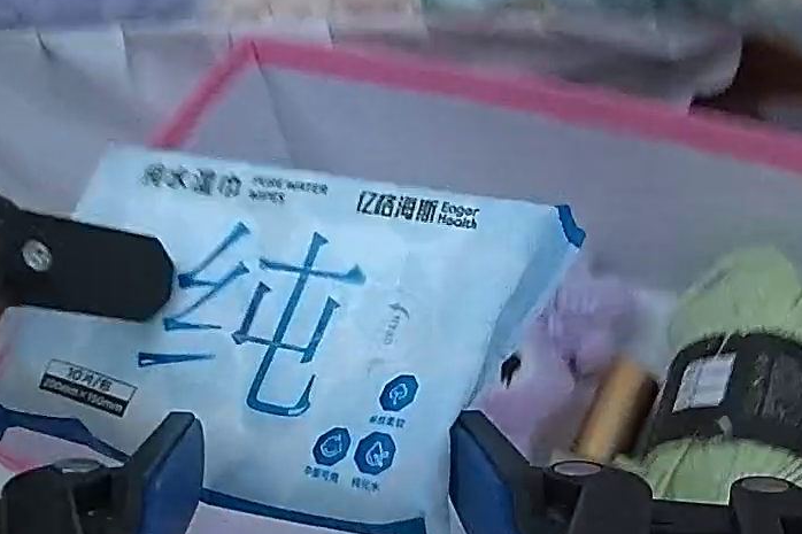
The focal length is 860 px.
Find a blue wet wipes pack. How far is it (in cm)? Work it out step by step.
Pixel: (330, 326)
Edges: (227, 506), (329, 176)
Size in pixels = √((329 - 227)² + (506 - 176)²) = 345 px
Real size ≈ 6.5 cm
Depth = focal length × real size / size in pixels = 860 × 6.5 / 345 = 16.2 cm
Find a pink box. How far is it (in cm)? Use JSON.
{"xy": [662, 186], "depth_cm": 30.9}
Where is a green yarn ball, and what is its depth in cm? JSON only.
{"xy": [752, 291], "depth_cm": 27.5}
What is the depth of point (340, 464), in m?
0.14
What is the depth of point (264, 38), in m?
0.36
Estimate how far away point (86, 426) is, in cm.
15.9
